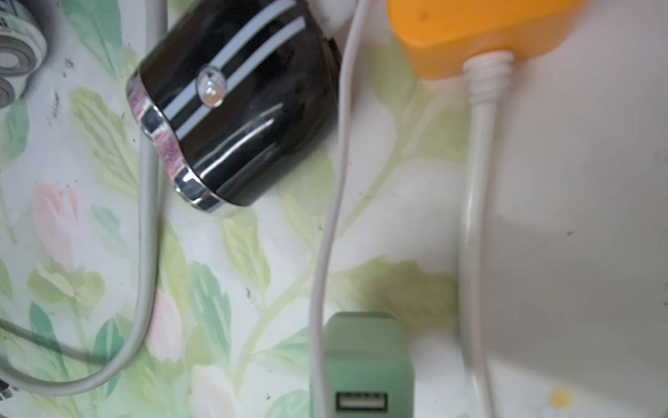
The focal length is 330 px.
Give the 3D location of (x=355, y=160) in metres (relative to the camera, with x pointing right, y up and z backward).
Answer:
(0.009, 0.016, -0.129)

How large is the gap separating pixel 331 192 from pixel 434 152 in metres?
0.042

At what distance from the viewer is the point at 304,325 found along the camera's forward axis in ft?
0.480

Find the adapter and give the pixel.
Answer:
(371, 356)

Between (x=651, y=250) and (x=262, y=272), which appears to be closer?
(x=651, y=250)

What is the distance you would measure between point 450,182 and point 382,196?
2.5cm

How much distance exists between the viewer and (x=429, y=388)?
0.128 meters

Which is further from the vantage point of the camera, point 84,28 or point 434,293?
point 84,28

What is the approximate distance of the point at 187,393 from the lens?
18.0 cm

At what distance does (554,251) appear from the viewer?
10.6 centimetres

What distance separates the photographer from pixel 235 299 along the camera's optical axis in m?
0.159

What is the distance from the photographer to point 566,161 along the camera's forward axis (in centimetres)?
10.3

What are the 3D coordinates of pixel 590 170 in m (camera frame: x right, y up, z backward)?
(0.080, 0.011, -0.100)

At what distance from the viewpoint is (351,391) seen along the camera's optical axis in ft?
0.251

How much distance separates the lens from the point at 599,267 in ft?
0.334

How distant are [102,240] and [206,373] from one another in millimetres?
85

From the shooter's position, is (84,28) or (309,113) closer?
(309,113)
